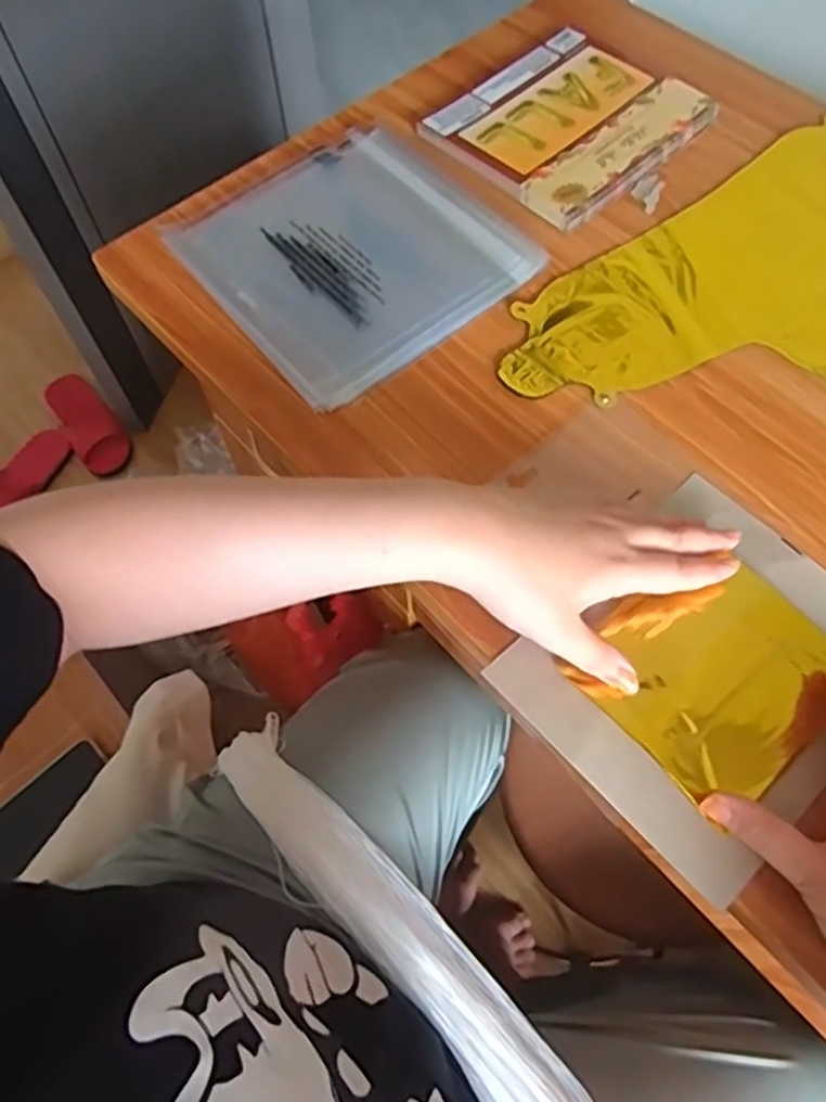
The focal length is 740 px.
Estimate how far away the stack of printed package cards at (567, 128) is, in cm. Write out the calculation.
Endpoints: (418, 128), (716, 107)
True size ≈ 24.8 cm
Size in pixels = √((716 − 418)² + (128 − 107)²) = 299 px
Depth = focal length × true size ÷ size in pixels = 740 × 24.8 ÷ 299 = 61.4 cm
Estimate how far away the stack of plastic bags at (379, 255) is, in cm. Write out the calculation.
Endpoints: (165, 235), (546, 260)
True size ≈ 28.6 cm
Size in pixels = √((546 − 165)² + (260 − 235)²) = 382 px
Depth = focal length × true size ÷ size in pixels = 740 × 28.6 ÷ 382 = 55.4 cm
